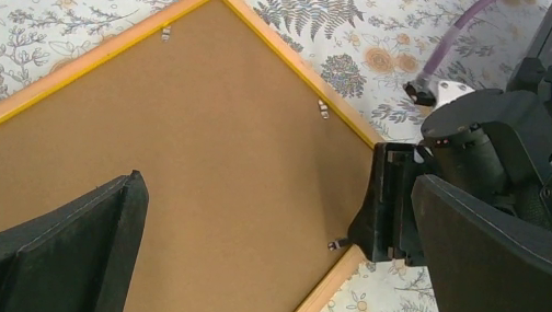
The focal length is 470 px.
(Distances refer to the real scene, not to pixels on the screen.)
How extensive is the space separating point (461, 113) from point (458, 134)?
0.62 inches

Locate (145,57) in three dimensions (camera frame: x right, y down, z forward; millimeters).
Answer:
(-137, -104, 490)

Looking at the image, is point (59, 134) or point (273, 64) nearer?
point (59, 134)

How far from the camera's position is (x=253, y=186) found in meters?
0.47

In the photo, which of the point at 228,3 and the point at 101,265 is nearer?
the point at 101,265

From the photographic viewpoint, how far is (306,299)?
0.44 meters

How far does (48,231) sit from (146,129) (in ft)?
1.24

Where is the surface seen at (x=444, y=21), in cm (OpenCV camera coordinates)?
(23.8, -19.1, 64.8)

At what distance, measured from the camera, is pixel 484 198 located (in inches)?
11.57

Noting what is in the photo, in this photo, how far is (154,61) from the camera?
49.2 cm

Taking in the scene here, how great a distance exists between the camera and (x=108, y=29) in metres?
0.50

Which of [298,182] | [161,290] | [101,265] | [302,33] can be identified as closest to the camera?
[101,265]

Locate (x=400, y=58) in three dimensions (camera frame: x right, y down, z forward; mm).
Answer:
(161, -126, 598)

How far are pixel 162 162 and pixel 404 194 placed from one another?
0.744 feet

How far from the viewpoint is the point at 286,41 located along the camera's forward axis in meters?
0.56

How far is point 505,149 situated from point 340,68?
0.32 metres

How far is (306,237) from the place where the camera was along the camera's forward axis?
0.47 meters

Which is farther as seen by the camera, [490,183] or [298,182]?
[298,182]

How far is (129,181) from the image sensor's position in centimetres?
13.9

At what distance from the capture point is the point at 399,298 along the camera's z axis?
476 mm

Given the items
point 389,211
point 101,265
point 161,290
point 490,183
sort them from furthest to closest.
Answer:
point 161,290 → point 389,211 → point 490,183 → point 101,265

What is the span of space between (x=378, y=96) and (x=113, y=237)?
0.48m

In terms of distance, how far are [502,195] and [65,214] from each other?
25.9 cm
